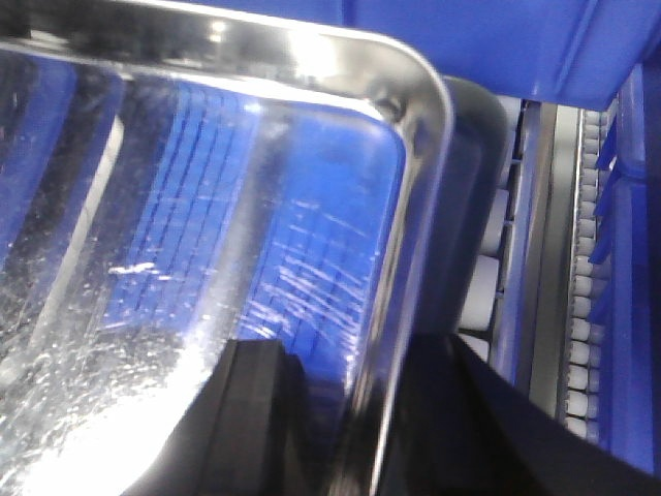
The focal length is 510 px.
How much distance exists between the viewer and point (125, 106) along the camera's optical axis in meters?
0.192

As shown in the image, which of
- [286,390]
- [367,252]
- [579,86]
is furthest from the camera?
[579,86]

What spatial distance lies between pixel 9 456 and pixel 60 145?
4.13 inches

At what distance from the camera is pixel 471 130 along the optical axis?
0.236 m

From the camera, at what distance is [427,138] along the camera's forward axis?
169mm

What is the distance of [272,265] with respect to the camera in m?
0.171

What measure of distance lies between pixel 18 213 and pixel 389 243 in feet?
0.426

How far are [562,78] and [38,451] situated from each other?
0.288m

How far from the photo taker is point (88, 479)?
0.476 ft

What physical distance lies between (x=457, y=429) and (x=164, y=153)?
0.142 m

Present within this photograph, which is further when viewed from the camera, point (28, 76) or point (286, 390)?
point (28, 76)

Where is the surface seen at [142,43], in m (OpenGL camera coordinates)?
(-0.069, 0.069, -0.190)

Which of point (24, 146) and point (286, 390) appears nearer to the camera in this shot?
point (286, 390)

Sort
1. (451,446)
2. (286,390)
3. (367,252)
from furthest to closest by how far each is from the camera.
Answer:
(367,252)
(286,390)
(451,446)

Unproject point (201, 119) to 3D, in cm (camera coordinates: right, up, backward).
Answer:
(-4.7, 4.2, -19.0)

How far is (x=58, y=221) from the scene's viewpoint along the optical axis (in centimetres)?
17.9

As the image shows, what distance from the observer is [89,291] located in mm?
169

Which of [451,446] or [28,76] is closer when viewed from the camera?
[451,446]

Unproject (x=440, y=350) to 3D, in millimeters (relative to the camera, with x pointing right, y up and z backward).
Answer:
(24, -26, -112)

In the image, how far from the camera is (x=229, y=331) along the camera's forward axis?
0.163 meters

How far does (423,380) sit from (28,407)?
0.123 meters

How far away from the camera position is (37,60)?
0.196 metres

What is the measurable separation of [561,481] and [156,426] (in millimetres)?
121
